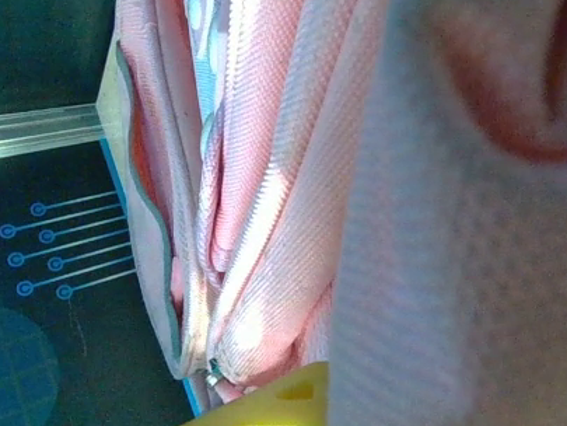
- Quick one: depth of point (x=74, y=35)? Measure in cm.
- 60.0 centimeters.
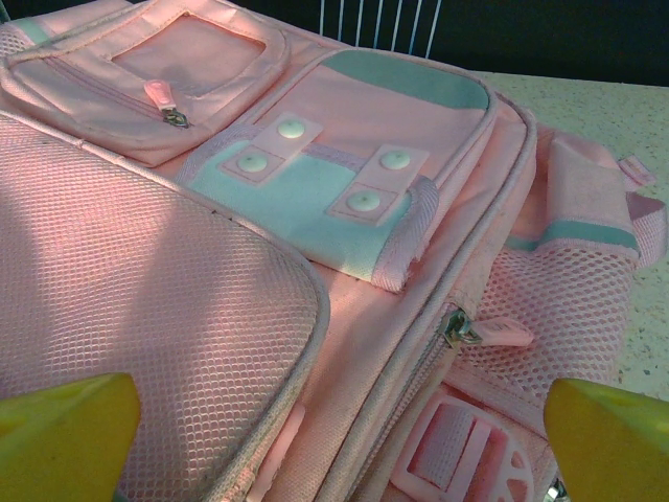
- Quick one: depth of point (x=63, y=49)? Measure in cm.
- 24.1 centimeters.
